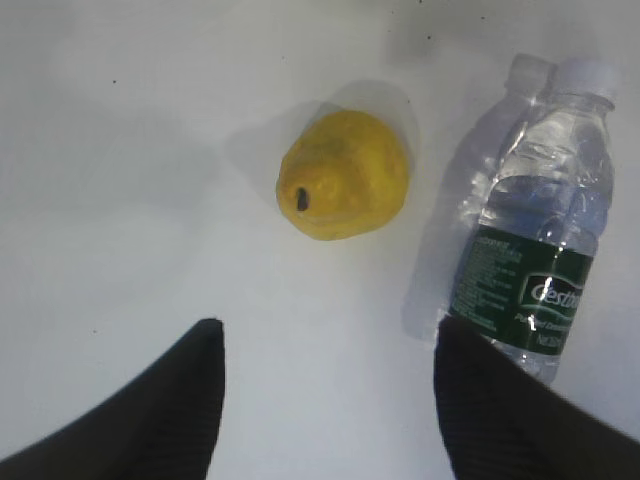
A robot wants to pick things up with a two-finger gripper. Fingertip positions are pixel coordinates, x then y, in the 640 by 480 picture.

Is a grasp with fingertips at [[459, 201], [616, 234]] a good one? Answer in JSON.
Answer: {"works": true}

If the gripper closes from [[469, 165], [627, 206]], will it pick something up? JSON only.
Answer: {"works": true}

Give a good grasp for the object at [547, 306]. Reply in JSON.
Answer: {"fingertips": [[466, 197], [611, 234]]}

